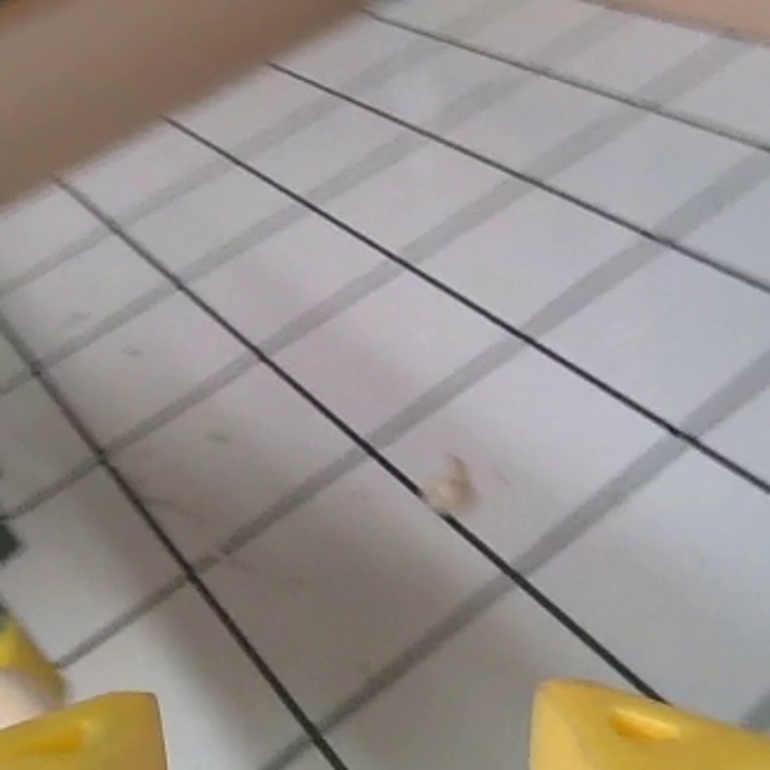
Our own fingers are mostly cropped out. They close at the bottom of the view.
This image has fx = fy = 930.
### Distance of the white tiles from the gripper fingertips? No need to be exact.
17 inches

